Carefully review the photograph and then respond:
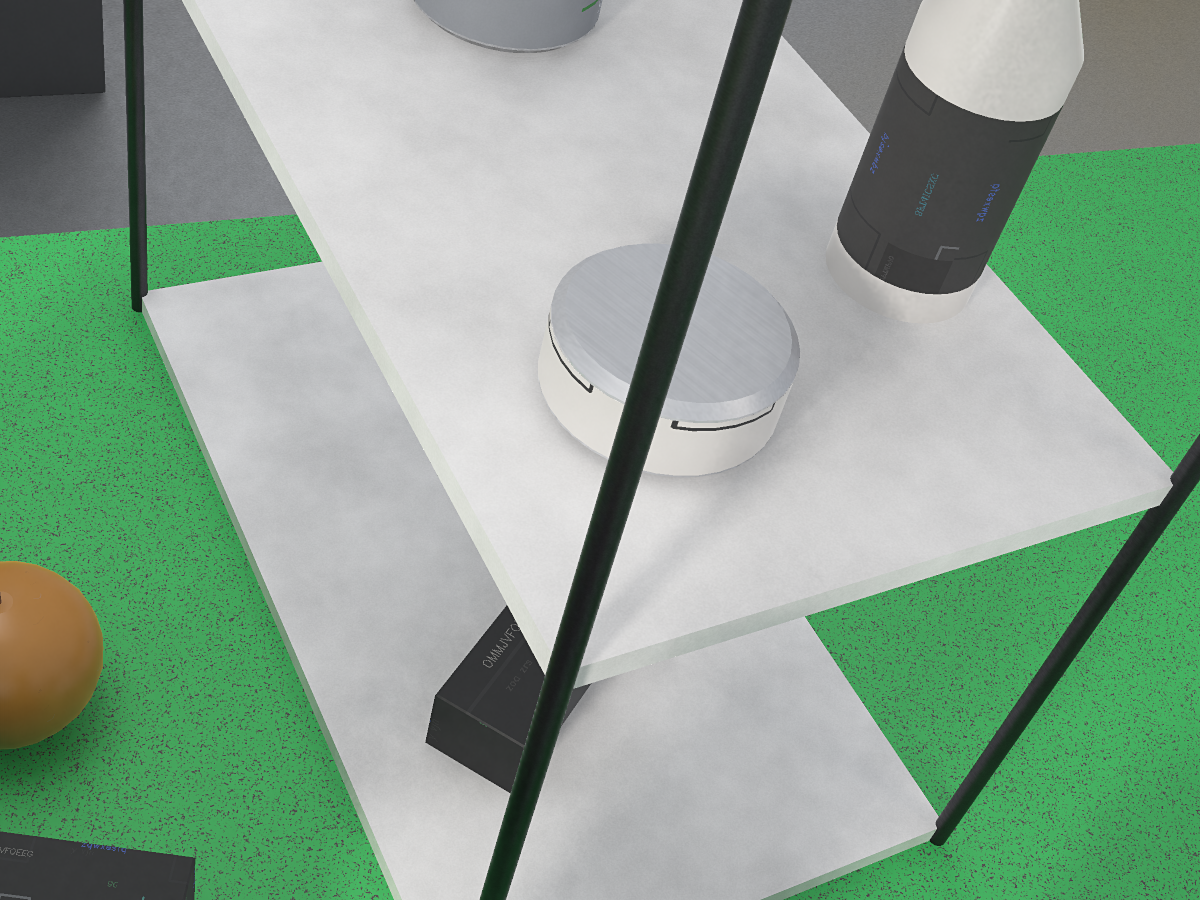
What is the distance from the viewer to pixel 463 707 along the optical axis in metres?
0.690

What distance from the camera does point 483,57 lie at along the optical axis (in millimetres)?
667

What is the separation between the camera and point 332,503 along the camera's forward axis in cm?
80.6

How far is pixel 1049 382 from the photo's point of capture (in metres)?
0.593

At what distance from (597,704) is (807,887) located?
0.420ft

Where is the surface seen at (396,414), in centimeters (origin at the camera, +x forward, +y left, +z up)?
(85.7, 11.1, 1.9)

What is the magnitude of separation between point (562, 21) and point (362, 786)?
344 mm

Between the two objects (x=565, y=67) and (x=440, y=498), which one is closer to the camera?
(x=565, y=67)

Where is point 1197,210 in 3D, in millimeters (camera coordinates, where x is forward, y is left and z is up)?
(1171, -444, 178)

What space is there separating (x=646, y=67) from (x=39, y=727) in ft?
1.251

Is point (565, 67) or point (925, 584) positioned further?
point (925, 584)

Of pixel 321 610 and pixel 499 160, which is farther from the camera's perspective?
pixel 321 610

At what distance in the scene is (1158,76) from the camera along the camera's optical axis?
294.7cm

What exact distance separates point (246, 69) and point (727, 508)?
27.4cm

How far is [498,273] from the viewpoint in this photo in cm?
57.4

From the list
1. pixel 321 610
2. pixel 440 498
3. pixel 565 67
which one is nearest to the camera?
pixel 565 67

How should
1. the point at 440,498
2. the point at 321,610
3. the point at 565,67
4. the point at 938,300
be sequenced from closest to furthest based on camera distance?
the point at 938,300 → the point at 565,67 → the point at 321,610 → the point at 440,498

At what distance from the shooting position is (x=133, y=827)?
2.222 ft

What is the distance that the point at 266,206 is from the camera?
2204 mm

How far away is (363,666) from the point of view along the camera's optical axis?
74.2cm

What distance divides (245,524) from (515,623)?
0.511ft

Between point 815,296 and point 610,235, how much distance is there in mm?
81

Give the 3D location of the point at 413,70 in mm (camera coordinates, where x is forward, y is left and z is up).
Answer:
(650, 77, 156)
